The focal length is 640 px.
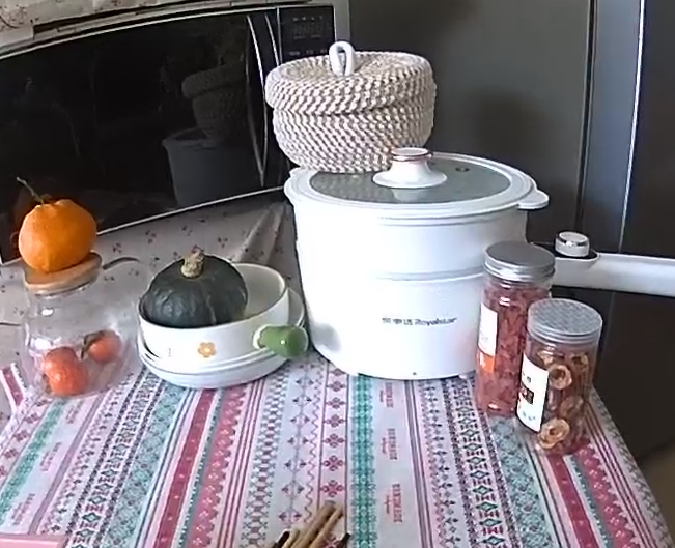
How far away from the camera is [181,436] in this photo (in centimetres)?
53.9

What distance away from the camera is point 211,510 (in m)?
0.452

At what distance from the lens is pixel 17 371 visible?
0.726 meters

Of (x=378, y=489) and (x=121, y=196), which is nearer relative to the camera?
(x=378, y=489)

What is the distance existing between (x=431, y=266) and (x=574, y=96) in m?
0.326

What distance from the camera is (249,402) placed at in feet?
1.917

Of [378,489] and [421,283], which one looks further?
[421,283]

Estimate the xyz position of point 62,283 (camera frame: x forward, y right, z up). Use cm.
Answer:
(59.1, -26.6, 0.5)

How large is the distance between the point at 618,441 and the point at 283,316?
32.7cm

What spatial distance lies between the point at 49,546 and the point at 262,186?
1.887ft

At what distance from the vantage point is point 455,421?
53.7 cm

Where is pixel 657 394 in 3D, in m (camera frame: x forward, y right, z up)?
(0.835, 0.463, -0.150)

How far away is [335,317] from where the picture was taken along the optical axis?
589mm

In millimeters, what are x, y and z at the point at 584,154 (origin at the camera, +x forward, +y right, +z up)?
(700, 276, 153)

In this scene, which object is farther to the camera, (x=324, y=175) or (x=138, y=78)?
(x=138, y=78)

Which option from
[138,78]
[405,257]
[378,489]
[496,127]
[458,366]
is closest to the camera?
[378,489]

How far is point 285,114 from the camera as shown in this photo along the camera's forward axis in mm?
618

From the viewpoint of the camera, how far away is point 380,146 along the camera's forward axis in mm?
607

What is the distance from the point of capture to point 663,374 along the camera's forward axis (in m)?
0.824

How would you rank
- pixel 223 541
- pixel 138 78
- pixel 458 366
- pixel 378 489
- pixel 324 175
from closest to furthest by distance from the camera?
pixel 223 541 → pixel 378 489 → pixel 458 366 → pixel 324 175 → pixel 138 78

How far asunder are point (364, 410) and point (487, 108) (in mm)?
474

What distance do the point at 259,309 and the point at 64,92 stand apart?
1.110ft

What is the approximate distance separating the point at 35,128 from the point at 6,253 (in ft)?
0.474
